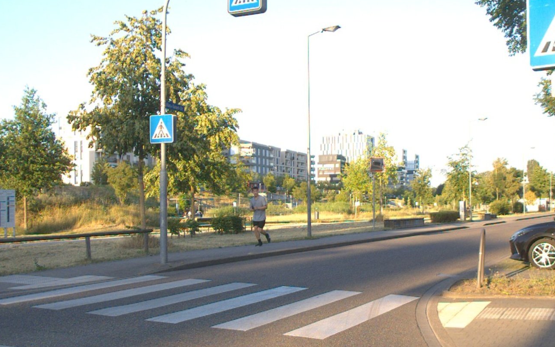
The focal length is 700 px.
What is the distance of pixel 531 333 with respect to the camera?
7.87 meters

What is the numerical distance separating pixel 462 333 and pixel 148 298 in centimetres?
496

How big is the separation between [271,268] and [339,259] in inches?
119

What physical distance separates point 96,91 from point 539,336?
49.6ft

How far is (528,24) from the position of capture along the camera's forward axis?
5984 millimetres

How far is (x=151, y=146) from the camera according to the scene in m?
18.6

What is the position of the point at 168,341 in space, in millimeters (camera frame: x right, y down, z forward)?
(-1210, 1772, 7645)

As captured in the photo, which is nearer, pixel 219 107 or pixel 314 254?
pixel 314 254

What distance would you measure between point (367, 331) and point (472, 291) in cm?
363

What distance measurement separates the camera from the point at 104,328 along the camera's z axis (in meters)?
8.30

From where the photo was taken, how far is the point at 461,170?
7512 centimetres

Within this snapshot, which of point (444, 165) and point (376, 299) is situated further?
point (444, 165)

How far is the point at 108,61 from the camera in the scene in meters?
20.1

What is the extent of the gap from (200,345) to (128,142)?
493 inches

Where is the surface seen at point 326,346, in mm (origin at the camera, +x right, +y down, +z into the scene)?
(519, 1754, 7356)

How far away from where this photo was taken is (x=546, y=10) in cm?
596

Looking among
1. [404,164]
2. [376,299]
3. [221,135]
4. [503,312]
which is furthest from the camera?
[404,164]

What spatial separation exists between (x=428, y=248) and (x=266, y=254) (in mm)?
6615

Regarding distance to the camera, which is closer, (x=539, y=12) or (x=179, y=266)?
(x=539, y=12)

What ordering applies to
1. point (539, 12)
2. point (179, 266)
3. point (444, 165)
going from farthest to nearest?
point (444, 165), point (179, 266), point (539, 12)

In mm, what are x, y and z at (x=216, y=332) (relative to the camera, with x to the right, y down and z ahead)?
(-713, 1777, 8111)

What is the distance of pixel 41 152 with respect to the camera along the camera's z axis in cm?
4023

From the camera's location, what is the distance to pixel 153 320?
886 centimetres
